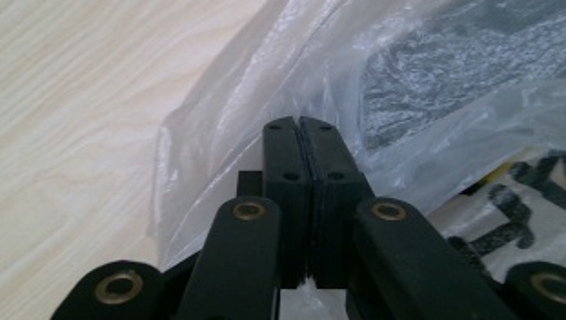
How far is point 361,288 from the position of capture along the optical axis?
0.261ft

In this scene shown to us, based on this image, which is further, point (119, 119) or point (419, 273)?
point (119, 119)

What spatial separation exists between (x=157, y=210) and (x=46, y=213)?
57 millimetres

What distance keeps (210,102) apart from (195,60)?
0.079 feet

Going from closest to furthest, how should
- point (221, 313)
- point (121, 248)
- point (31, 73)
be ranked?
point (221, 313) → point (121, 248) → point (31, 73)

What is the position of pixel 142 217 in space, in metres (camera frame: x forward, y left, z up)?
(0.182, 0.065, -0.027)

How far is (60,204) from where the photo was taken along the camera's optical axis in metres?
0.19

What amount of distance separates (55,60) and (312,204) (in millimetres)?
180

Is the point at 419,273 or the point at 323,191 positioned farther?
the point at 323,191

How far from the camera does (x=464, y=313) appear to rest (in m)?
0.05

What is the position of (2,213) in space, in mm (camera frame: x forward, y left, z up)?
(189, 139, -27)

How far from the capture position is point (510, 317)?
0.173ft

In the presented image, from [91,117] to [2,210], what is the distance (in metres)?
0.06

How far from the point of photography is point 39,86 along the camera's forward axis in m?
0.20

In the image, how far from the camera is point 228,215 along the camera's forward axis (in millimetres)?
75

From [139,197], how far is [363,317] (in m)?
0.14

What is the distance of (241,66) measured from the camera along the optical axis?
18.7 centimetres

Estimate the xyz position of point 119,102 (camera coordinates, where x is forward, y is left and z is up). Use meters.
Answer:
(0.193, 0.082, 0.029)

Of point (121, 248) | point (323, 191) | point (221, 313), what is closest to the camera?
point (221, 313)

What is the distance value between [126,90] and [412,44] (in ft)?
0.45

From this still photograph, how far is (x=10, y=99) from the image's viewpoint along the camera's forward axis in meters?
0.20

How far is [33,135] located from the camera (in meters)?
0.20
